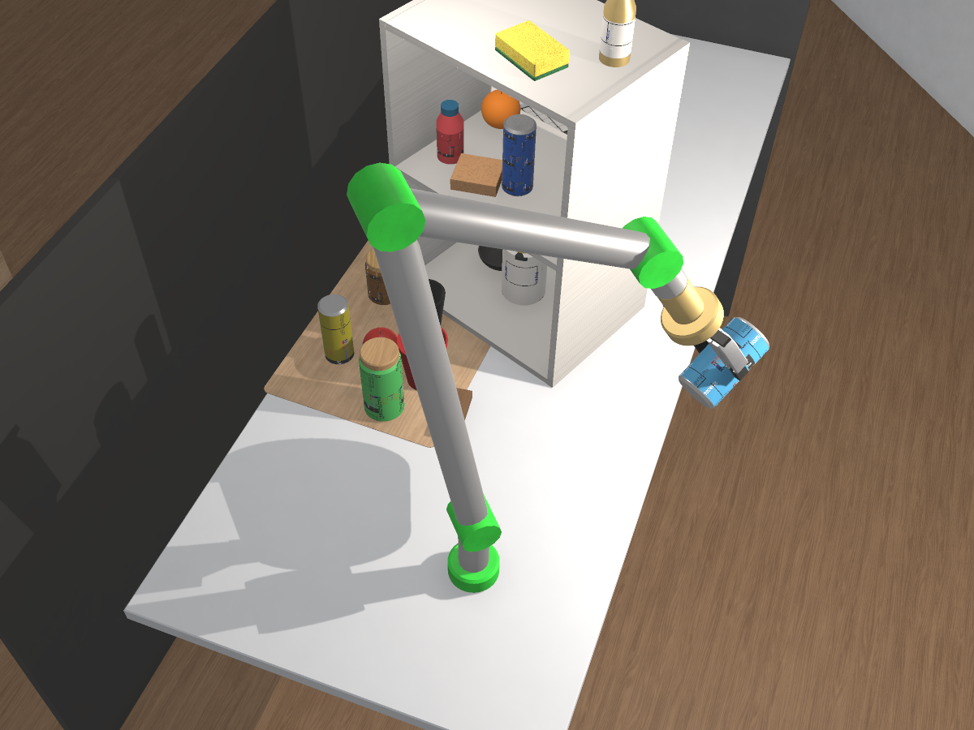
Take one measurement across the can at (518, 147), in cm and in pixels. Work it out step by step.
Physical size ≈ 13.8 cm
Edges: (517, 196), (520, 114)
Size in pixels = √((520 − 517)² + (196 − 114)²) = 82 px
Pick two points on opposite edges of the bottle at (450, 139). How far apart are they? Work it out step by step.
Physical size ≈ 11.2 cm
Edges: (450, 100), (450, 164)
Size in pixels = 164 − 100 = 64 px
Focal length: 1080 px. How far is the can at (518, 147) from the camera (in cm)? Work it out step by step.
Distance from the camera = focal length × physical size / size in pixels = 1080 × 13.8 / 82 = 181.8 cm
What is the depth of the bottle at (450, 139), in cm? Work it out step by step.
Distance from the camera = focal length × physical size / size in pixels = 1080 × 11.2 / 64 = 189.0 cm
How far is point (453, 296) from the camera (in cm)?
205.6
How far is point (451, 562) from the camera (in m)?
1.652
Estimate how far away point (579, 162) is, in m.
1.566
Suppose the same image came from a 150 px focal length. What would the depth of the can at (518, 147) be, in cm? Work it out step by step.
Distance from the camera = focal length × physical size / size in pixels = 150 × 13.8 / 82 = 25.2 cm
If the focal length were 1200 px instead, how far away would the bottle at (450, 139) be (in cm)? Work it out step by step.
Distance from the camera = focal length × physical size / size in pixels = 1200 × 11.2 / 64 = 210.0 cm
